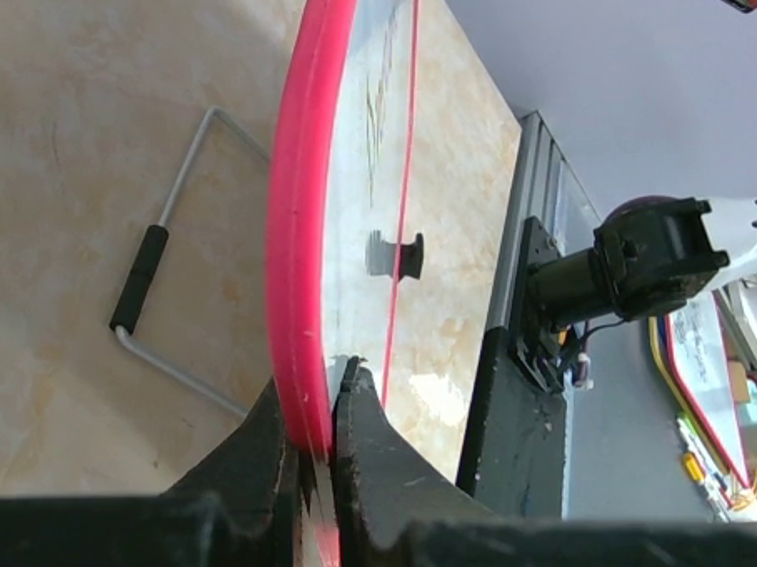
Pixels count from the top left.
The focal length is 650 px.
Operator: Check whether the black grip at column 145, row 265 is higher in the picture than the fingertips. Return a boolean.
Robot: true
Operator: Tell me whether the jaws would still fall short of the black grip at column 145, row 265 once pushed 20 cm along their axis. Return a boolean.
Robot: false
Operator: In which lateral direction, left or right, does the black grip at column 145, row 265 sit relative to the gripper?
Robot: left
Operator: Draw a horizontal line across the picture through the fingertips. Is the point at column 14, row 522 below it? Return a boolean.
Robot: true
